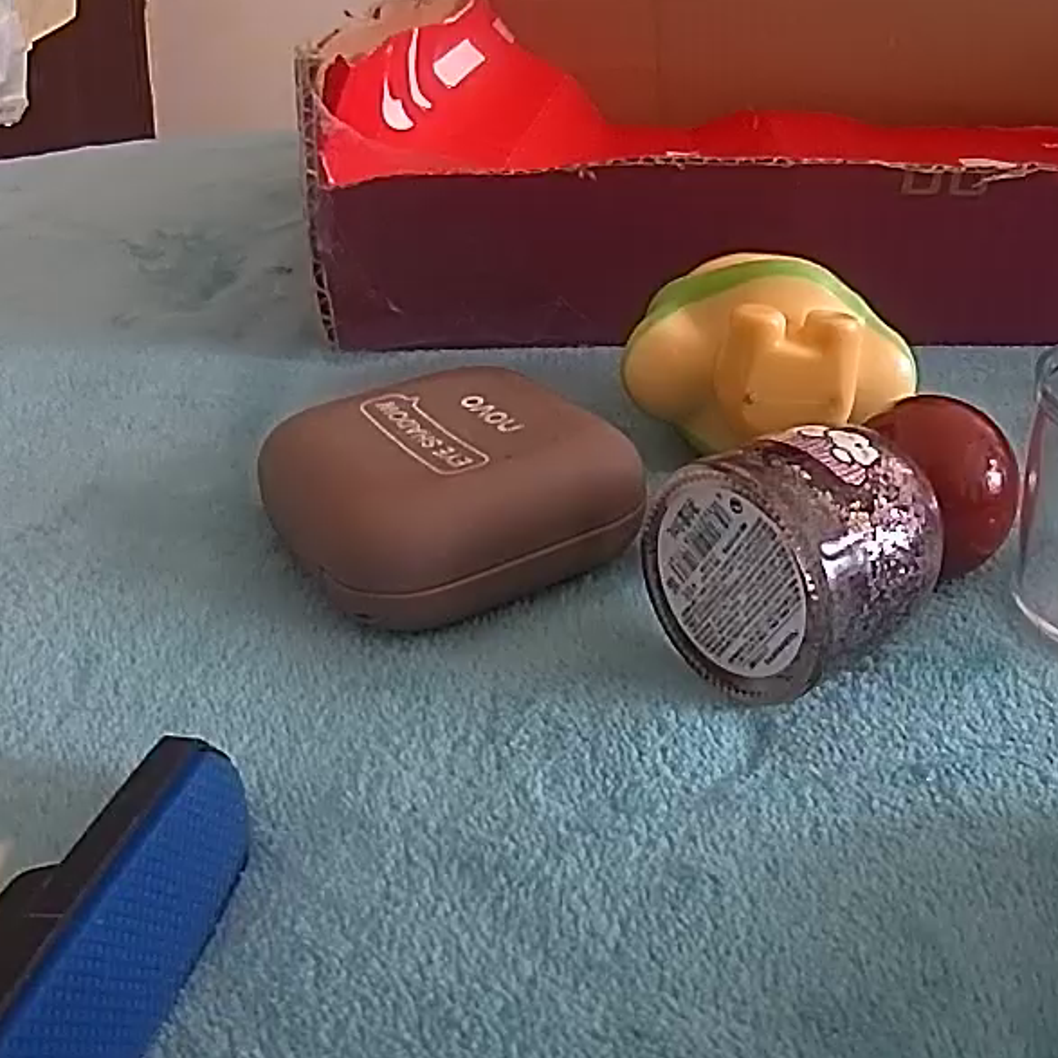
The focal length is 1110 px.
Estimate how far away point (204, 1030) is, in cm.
8.3
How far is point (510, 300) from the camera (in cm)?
22.7
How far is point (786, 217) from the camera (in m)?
0.21
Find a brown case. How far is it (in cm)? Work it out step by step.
Position in the image: (440, 496)
Edge pixels: (287, 545), (622, 434)
Apparent span = √((622 - 287)² + (545 - 434)²) = 353 px
Physical span ≈ 4.9 cm
Distance from the camera = focal length × physical span / apparent span = 1110 × 4.9 / 353 = 15.4 cm
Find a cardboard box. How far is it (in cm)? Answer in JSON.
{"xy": [1031, 82], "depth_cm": 45.7}
